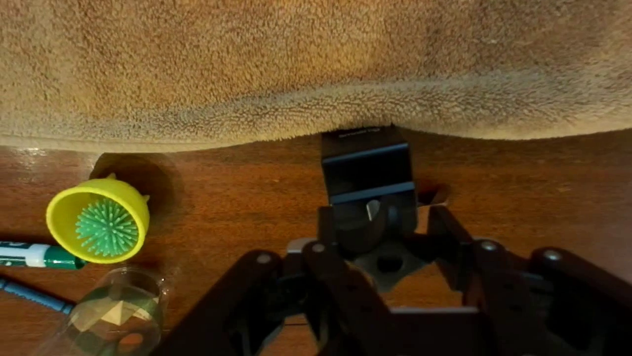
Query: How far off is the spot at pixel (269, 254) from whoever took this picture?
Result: Roughly 11.9 cm from the viewpoint.
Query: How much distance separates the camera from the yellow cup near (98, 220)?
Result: Depth: 23.5 cm.
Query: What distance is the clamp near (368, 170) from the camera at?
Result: It's about 17.4 cm away.
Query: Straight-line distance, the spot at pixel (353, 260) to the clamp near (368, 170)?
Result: About 4.7 cm apart.
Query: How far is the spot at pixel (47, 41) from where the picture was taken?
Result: Depth: 20.4 cm.
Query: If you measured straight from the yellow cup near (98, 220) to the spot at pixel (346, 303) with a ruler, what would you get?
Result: Estimated: 20.8 cm.
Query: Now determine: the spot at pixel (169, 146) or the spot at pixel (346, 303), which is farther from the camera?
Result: the spot at pixel (169, 146)
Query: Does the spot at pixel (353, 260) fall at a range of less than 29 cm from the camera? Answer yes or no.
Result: Yes
